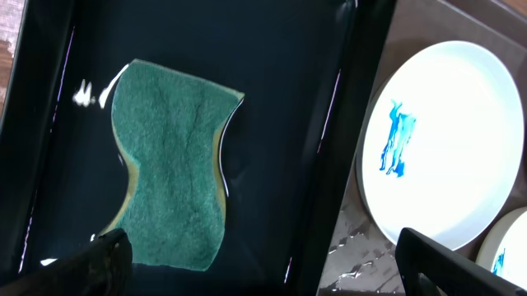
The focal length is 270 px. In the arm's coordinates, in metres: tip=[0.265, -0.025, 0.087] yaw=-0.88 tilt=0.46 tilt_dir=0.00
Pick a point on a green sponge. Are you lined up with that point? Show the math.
Green sponge: at (173, 108)
Spot straight below the gripper: (227, 192)
Error right in the image ≈ -0.030 m
Error up in the image ≈ 0.050 m
Image right, in the arm's axes = (cos(yaw), sin(yaw)) = (cos(-0.88), sin(-0.88)) = (0.637, -0.771)
Image up, in the arm's axes = (-sin(yaw), cos(yaw)) = (0.771, 0.637)
Move = error right · image right + error up · image up = -0.030 · (0.637, -0.771) + 0.050 · (0.771, 0.637) = (0.019, 0.055) m
Goal = tip + move = (0.265, -0.025) + (0.019, 0.055) = (0.284, 0.030) m
Length of the move = √(0.019² + 0.055²) = 0.058 m
Lined up (within 0.02 m)? 0.058 ≥ 0.02, so no
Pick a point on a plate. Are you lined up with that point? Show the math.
Plate: at (438, 164)
Spot straight below the gripper: (227, 192)
Error right in the image ≈ 0.206 m
Error up in the image ≈ 0.003 m
Image right, in the arm's axes = (cos(yaw), sin(yaw)) = (cos(-0.88), sin(-0.88)) = (0.637, -0.771)
Image up, in the arm's axes = (-sin(yaw), cos(yaw)) = (0.771, 0.637)
Move = error right · image right + error up · image up = 0.206 · (0.637, -0.771) + 0.003 · (0.771, 0.637) = (0.134, -0.157) m
Goal = tip + move = (0.265, -0.025) + (0.134, -0.157) = (0.399, -0.182) m
Length of the move = √(0.134² + (-0.157)²) = 0.206 m
Lined up (within 0.02 m)? 0.206 ≥ 0.02, so no
